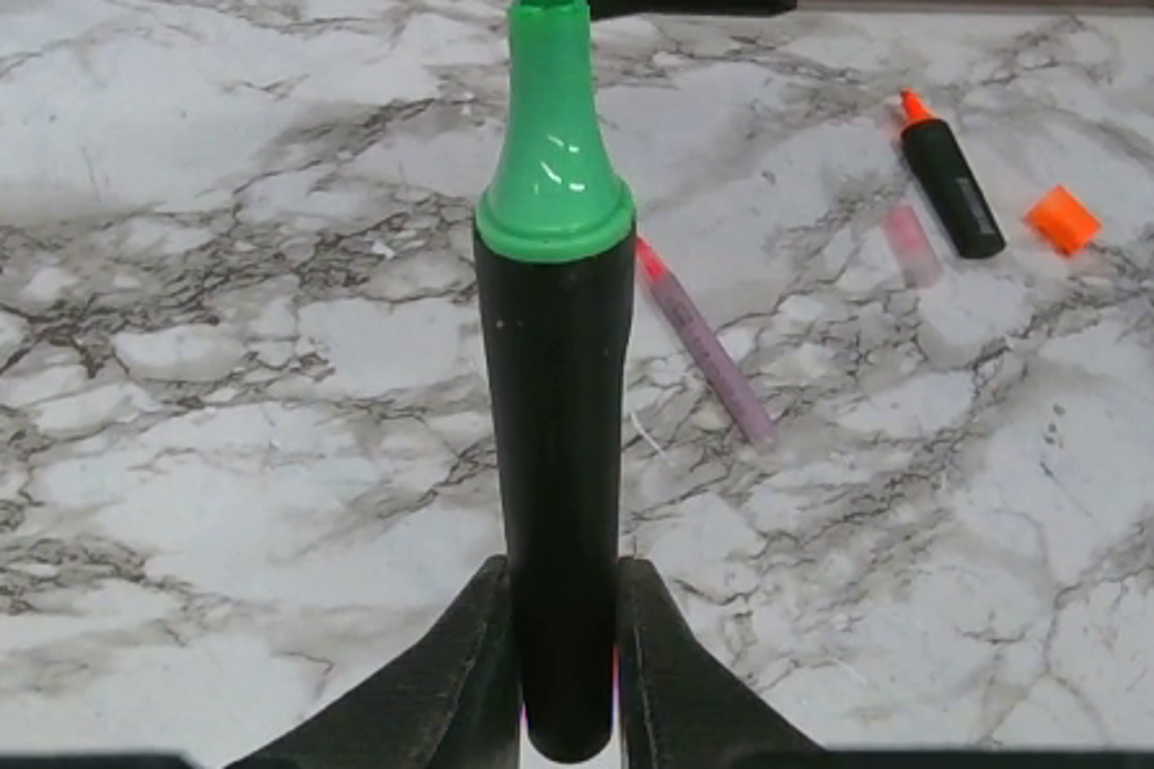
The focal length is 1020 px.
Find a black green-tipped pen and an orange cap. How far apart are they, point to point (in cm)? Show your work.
Black green-tipped pen: at (555, 208), depth ≈ 9.6 cm
Orange cap: at (1056, 218), depth ≈ 50.0 cm
Difference across the image ≈ 24.1 cm
Depth difference = 50.0 - 9.6 = 40.4 cm
Distance = √(difference across the image² + depth difference²) = √(24.1² + 40.4²) = 47.0 cm
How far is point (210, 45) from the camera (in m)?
0.402
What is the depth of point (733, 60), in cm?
49.8
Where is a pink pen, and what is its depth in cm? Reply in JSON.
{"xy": [666, 286], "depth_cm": 40.4}
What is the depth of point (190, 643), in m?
0.293
